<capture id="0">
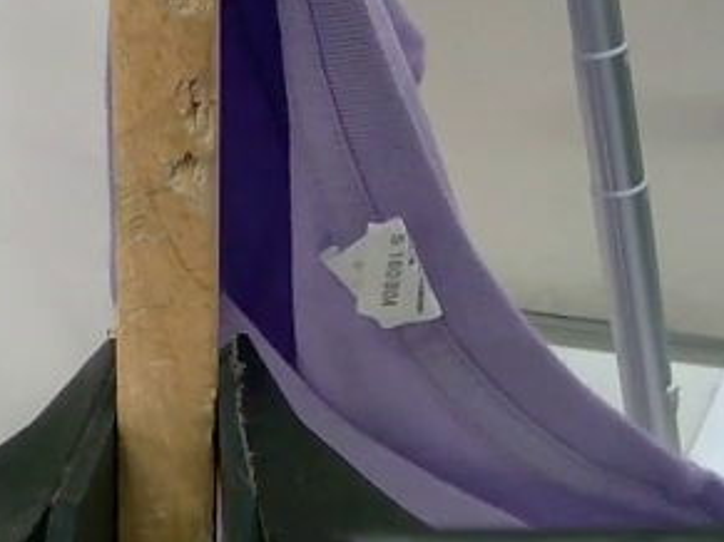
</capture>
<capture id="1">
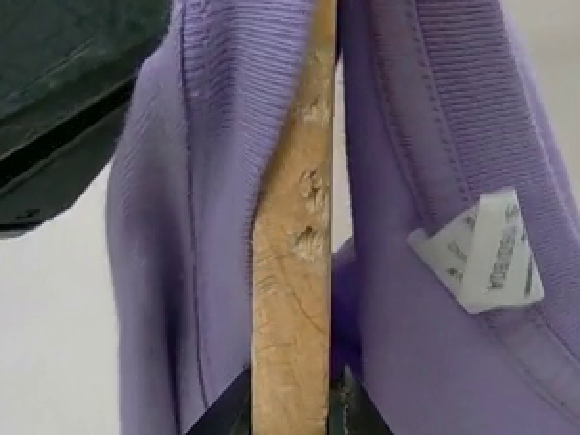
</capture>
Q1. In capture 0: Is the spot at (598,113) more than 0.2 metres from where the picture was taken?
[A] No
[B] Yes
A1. B

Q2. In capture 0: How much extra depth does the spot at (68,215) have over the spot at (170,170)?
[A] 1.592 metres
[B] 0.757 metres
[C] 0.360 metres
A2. B

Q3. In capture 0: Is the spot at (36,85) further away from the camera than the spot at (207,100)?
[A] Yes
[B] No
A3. A

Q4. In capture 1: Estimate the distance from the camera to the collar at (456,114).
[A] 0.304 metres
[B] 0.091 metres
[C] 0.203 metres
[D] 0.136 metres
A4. D

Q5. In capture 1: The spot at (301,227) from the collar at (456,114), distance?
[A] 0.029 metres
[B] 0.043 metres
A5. B

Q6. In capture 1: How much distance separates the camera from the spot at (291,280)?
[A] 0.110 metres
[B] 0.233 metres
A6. A

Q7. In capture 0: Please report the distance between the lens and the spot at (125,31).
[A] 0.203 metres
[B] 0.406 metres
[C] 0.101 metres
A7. C

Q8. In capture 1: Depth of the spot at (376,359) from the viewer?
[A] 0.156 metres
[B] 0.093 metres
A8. A

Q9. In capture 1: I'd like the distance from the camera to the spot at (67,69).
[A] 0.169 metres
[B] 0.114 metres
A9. B

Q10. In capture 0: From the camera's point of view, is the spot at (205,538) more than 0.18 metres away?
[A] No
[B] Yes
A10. A

